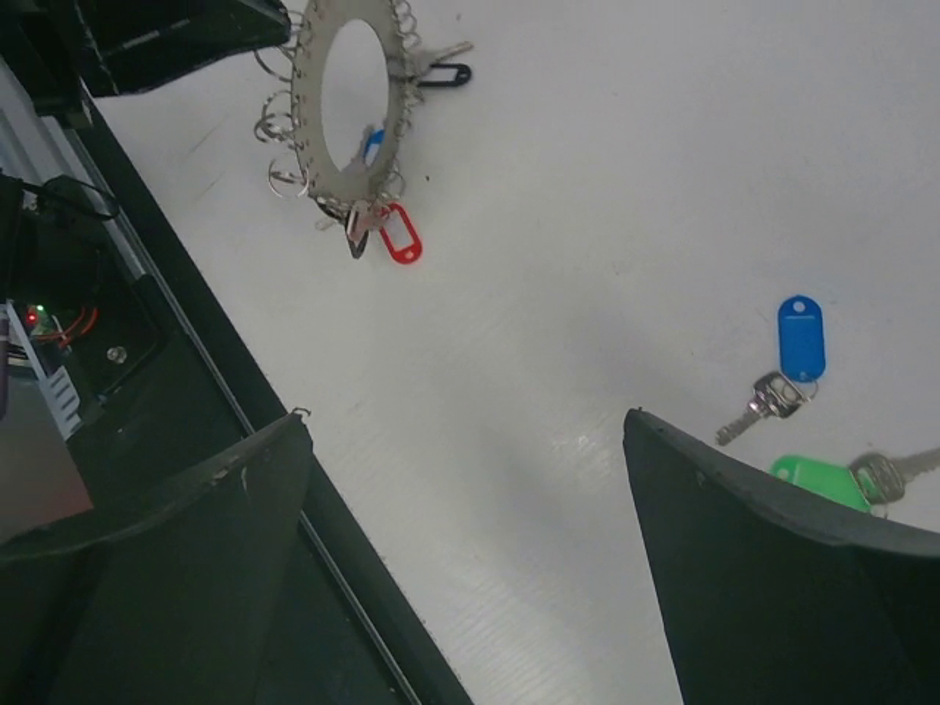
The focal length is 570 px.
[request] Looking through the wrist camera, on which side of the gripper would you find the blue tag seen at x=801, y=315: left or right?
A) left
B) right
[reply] B) right
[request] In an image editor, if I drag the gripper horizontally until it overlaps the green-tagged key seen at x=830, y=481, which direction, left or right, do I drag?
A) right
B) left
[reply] A) right
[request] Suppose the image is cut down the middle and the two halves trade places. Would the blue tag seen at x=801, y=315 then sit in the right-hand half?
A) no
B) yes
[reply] A) no
